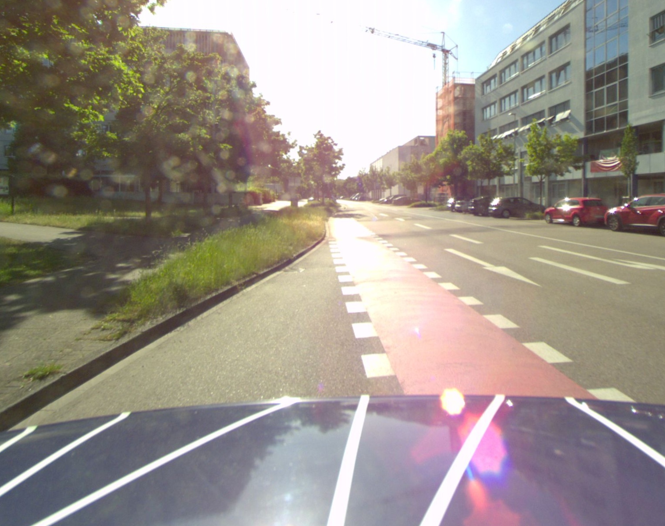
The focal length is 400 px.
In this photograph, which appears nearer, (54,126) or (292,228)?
(54,126)

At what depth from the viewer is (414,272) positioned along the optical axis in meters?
8.84

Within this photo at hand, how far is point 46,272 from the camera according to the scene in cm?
817

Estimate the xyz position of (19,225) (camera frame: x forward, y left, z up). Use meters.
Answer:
(16.11, 11.71, 1.55)

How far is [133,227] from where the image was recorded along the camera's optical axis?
15414 mm

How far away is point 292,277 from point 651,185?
32.7 m

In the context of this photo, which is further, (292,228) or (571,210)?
(571,210)

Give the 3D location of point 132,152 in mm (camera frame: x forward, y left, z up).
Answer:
(13712, 6718, 3790)

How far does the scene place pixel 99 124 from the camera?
26.3 ft

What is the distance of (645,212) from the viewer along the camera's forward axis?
14.9m

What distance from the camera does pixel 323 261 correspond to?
10.5 meters

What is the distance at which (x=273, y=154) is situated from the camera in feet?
112

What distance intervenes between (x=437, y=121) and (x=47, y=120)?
2677 inches

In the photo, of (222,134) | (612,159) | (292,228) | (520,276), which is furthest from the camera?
(612,159)

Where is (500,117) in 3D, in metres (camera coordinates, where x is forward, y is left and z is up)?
(46.05, -21.15, 18.02)

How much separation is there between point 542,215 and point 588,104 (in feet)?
47.7

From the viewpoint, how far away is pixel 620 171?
91.7 ft

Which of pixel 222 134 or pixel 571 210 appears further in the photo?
pixel 222 134

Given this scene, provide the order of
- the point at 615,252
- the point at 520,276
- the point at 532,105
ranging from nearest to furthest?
the point at 520,276, the point at 615,252, the point at 532,105

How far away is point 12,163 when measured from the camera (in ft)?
180

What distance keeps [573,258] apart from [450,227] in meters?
9.93

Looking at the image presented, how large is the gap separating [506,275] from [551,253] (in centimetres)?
377

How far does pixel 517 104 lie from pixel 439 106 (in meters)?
25.8
